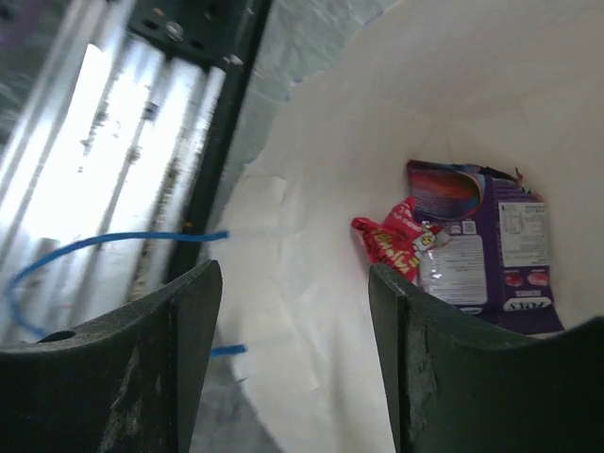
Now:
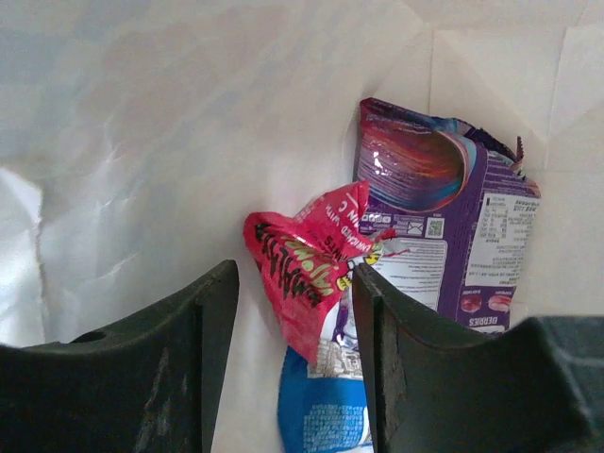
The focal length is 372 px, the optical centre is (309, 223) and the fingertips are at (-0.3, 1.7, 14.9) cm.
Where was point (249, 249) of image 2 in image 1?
[357, 236]
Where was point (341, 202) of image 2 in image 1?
[400, 207]
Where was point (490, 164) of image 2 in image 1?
[496, 184]
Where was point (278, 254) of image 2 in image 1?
[371, 244]
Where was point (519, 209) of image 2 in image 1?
[530, 212]
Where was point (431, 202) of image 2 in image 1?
[462, 212]
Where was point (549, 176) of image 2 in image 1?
[547, 188]
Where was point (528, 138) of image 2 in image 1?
[524, 167]
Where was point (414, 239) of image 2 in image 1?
[456, 235]
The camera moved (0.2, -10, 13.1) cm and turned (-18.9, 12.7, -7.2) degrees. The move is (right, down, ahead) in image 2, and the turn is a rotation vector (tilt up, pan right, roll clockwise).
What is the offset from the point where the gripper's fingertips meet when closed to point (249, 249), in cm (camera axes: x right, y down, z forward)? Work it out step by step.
In image 1: (357, 236)
Lens distortion: small
With the camera's turn undone = (357, 236) rotated by (18.9, -12.7, 7.2) degrees = (280, 111)
Disparity in y = 111 - 249 = -138 px
Pixels from centre = 111 - 223 = -112 px
Depth = (focal length * move down - pixels from centre * move ahead) / disparity = (372 * (-10) - (-112) * 13.1) / (-138) = (-3720 - (-1467.2)) / (-138) = -2252.8 / (-138) = 16.3 cm
Right of the camera = (x - centre x) * depth / focal length = (249 - 309) * 16.3 / 372 = -2.6 cm
Down from the camera = (y - centre y) * depth / focal length = (249 - 223) * 16.3 / 372 = 1.1 cm
Offset = (right, down, depth) - fingertips = (-2.6, 1.1, 16.3) - (-0.3, 1.7, 14.9) = (-2.3, -0.6, 1.4) cm
Between the fingers? maybe
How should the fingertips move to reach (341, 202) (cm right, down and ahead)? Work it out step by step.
In image 1: (400, 207)
Lens distortion: small
With the camera's turn undone = (400, 207) rotated by (18.9, -12.7, 7.2) degrees = (328, 87)
Disparity in y = 87 - 202 = -115 px
Pixels from centre = 87 - 223 = -136 px
Depth = (focal length * move down - pixels from centre * move ahead) / disparity = (372 * (-10) - (-136) * 13.1) / (-115) = (-3720 - (-1781.6)) / (-115) = -1938.4 / (-115) = 16.9 cm
Right of the camera = (x - centre x) * depth / focal length = (341 - 309) * 16.9 / 372 = 1.5 cm
Down from the camera = (y - centre y) * depth / focal length = (202 - 223) * 16.9 / 372 = -1.0 cm
Offset = (right, down, depth) - fingertips = (1.5, -1.0, 16.9) - (-0.3, 1.7, 14.9) = (1.8, -2.7, 2.0) cm
Between the fingers? no
